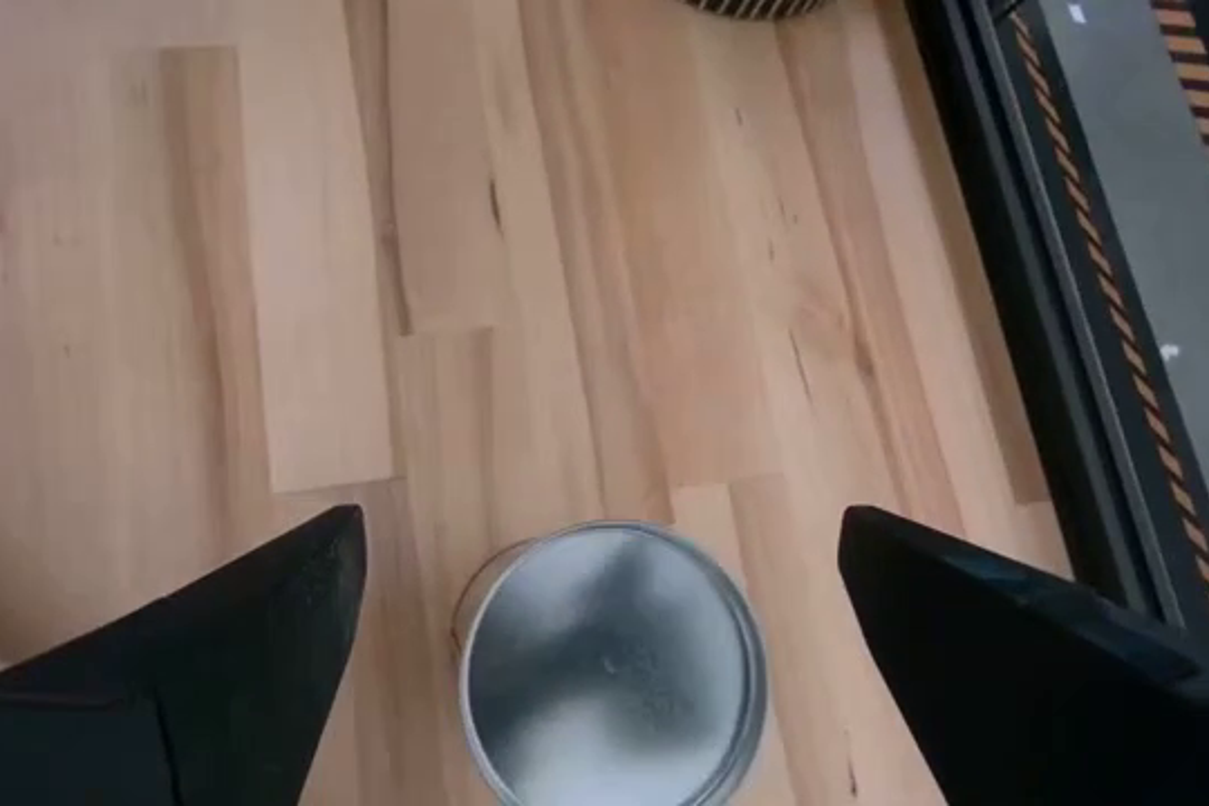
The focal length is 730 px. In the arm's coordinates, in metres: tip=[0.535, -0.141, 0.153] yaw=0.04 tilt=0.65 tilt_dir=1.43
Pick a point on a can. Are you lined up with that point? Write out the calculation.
Can: pixel (603, 630)
Spot straight below the gripper: (565, 558)
Offset right in the image ≈ 0.009 m
Offset up in the image ≈ -0.015 m
Image right, in the arm's axes = (cos(yaw), sin(yaw)) = (cos(0.04), sin(0.04)) = (0.999, 0.040)
Image up, in the arm's axes = (-sin(yaw), cos(yaw)) = (-0.040, 0.999)
Move = offset right × image right + offset up × image up = 0.009 × (0.999, 0.040) + (-0.015) × (-0.040, 0.999) = (0.010, -0.015) m
New position = tip + move = (0.535, -0.141) + (0.010, -0.015) = (0.545, -0.156) m
Length of the move = √(0.010² + (-0.015)²) = 0.018 m
Lined up (within 0.02 m)? 0.018 < 0.02, so yes
